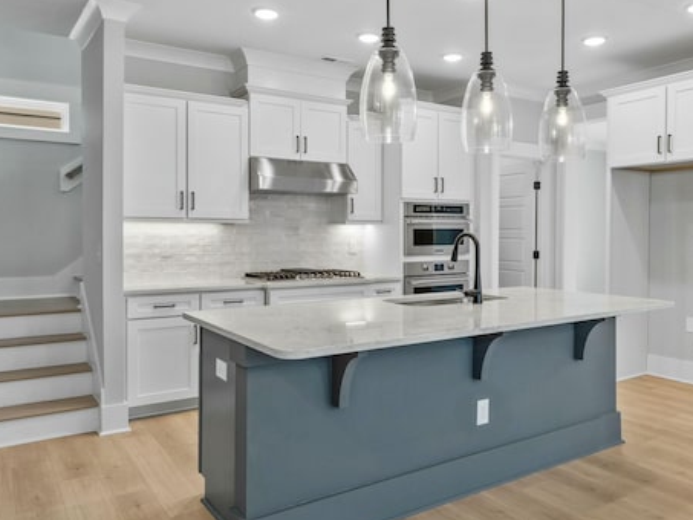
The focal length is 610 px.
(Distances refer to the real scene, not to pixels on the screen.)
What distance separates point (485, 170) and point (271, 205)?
205 cm

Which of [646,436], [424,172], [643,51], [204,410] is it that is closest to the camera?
[204,410]

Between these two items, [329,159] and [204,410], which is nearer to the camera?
[204,410]

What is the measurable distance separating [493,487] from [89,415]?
256 cm

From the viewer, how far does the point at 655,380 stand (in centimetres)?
517

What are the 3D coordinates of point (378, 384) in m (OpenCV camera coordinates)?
(0.15, 0.55, 2.72)

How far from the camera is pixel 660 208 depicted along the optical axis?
5239 millimetres

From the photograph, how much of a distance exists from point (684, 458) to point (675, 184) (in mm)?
2640

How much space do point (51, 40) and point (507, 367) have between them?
4891 millimetres

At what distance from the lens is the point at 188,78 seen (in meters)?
4.83

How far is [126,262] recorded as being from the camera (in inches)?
184

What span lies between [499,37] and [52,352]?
12.7 ft

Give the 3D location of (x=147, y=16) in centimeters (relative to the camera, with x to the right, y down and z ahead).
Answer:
(-130, -160, 404)

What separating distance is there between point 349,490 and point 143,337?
208cm

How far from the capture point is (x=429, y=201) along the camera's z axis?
5.51 metres

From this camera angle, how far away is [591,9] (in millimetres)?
3765

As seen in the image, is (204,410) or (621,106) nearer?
(204,410)

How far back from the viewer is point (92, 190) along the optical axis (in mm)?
4296

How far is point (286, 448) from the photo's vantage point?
2.50 m

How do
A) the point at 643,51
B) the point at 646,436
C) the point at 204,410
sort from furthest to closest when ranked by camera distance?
the point at 643,51
the point at 646,436
the point at 204,410

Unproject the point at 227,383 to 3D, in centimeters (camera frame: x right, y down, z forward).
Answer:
(-49, 51, 258)

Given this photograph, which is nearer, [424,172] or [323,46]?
[323,46]

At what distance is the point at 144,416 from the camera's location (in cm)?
428
